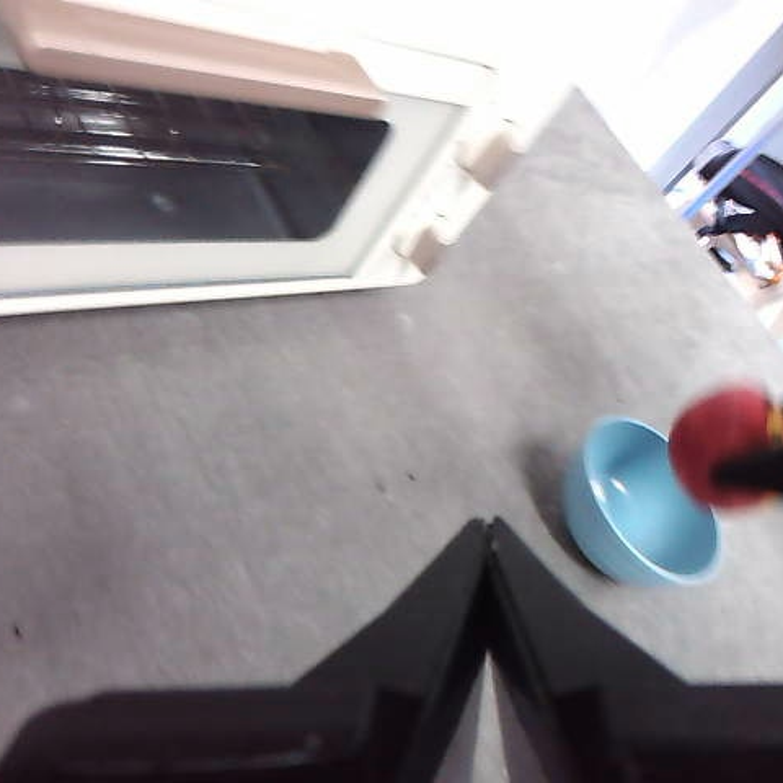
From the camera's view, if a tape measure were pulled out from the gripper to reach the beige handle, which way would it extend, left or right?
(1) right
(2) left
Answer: 2
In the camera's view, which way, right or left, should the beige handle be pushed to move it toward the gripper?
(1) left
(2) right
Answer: 2
